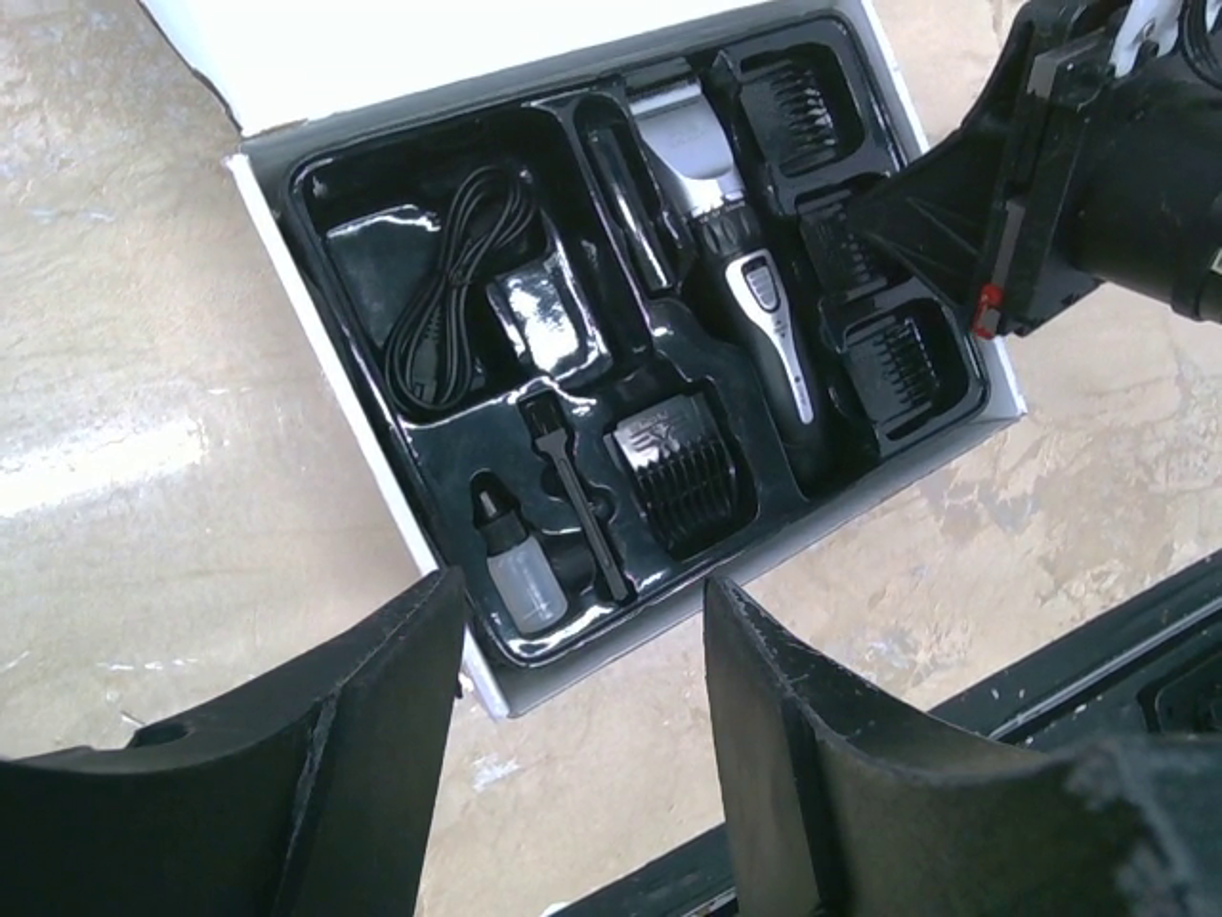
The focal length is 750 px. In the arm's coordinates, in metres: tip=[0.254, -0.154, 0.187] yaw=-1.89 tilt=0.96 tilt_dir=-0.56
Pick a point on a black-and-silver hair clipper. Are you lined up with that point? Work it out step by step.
Black-and-silver hair clipper: at (680, 128)
Going straight down, the gripper lands at: (485, 561)
Error right in the picture ~ 0.079 m
Error up in the picture ~ 0.178 m
Picture right, in the arm's axes = (cos(yaw), sin(yaw)) = (cos(-1.89), sin(-1.89)) = (-0.314, -0.949)
Picture up, in the arm's axes = (-sin(yaw), cos(yaw)) = (0.949, -0.314)
Move = error right * picture right + error up * picture up = 0.079 * (-0.314, -0.949) + 0.178 * (0.949, -0.314) = (0.144, -0.131) m
Target = tip + move = (0.254, -0.154) + (0.144, -0.131) = (0.398, -0.285) m
Length of the move = sqrt(0.144**2 + (-0.131)**2) = 0.195 m
Lined up (within 0.02 m)? 0.195 >= 0.02, so no
